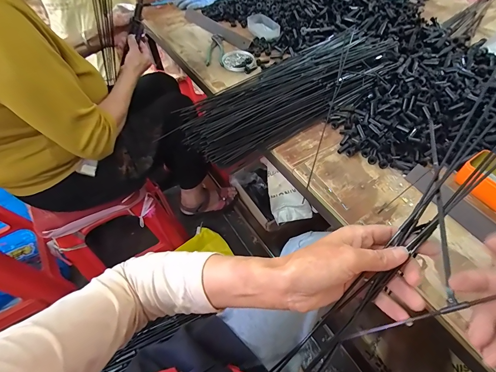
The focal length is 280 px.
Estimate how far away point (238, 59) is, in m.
0.80
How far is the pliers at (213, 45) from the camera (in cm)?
82.5
